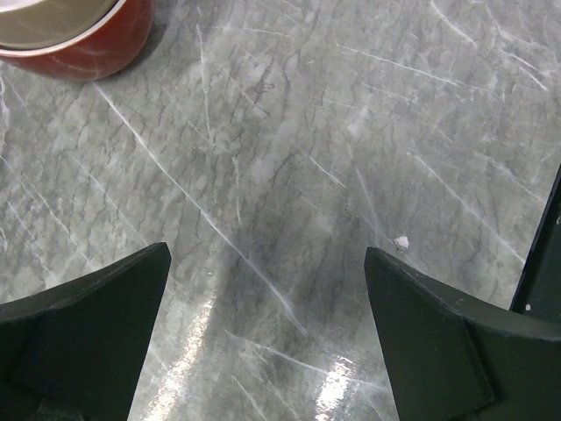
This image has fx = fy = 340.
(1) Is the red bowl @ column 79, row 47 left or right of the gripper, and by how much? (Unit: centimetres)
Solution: left: 10.3
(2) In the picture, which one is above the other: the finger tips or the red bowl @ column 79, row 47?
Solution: the red bowl @ column 79, row 47
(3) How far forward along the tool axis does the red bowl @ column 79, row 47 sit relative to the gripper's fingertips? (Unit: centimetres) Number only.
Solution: 10.2
